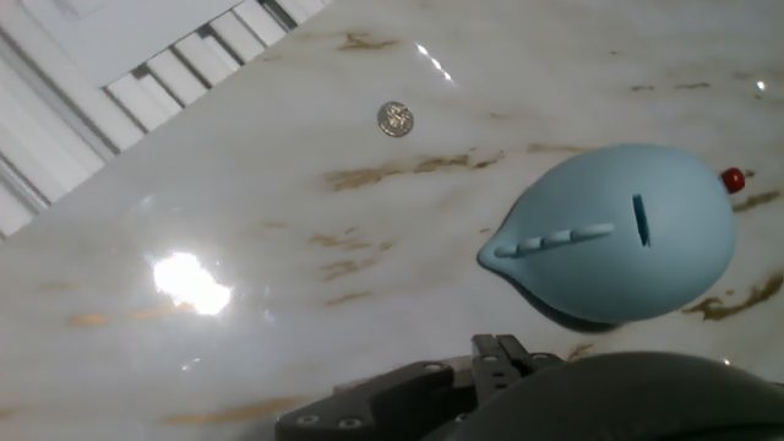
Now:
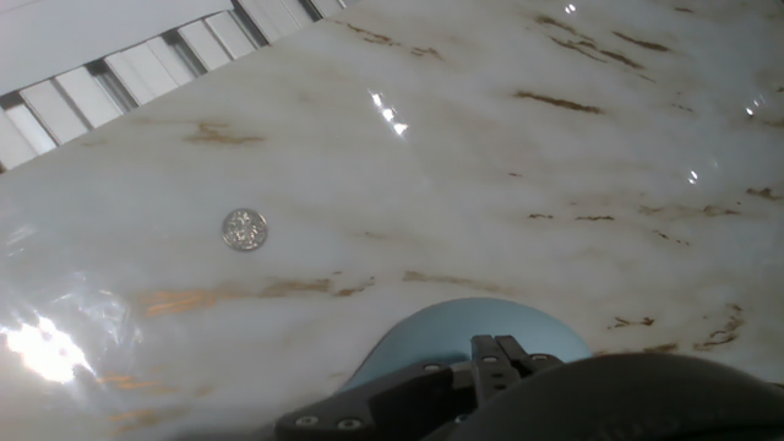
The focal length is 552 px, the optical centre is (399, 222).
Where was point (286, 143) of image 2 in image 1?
[416, 44]
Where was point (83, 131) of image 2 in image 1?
[261, 50]
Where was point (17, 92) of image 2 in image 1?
[209, 23]
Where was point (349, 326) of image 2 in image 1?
[489, 191]
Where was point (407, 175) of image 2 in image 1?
[519, 62]
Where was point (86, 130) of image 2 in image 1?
[263, 49]
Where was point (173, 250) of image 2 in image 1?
[345, 138]
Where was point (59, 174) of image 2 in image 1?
[252, 85]
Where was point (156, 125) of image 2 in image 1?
[314, 39]
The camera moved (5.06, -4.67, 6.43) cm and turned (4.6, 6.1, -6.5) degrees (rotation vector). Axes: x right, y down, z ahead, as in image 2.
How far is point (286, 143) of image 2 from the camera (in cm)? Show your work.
Same point in image 1: (416, 44)
Lens distortion: small
Without the rotation = (416, 44) rotated by (-4.6, -6.1, 6.5) degrees = (375, 91)
Shift in x = 375 - 286 = 89 px
Pixels from centre = 375 - 399 = -24 px
Depth = (focal length · move right - pixels from centre · move ahead) / shift = (552 · 5.06 - (-24) · 6.43) / 89 = (2793.12 - (-154.32)) / 89 = 2947.44 / 89 = 33.1 cm
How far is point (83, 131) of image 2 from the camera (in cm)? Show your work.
Same point in image 1: (261, 50)
Lens distortion: small
Without the rotation = (261, 50) rotated by (-4.6, -6.1, 6.5) degrees = (219, 75)
Shift in x = 219 - 83 = 136 px
Pixels from centre = 219 - 399 = -180 px
Depth = (focal length · move right - pixels from centre · move ahead) / shift = (552 · 5.06 - (-180) · 6.43) / 136 = (2793.12 - (-1157.4)) / 136 = 3950.52 / 136 = 29.0 cm
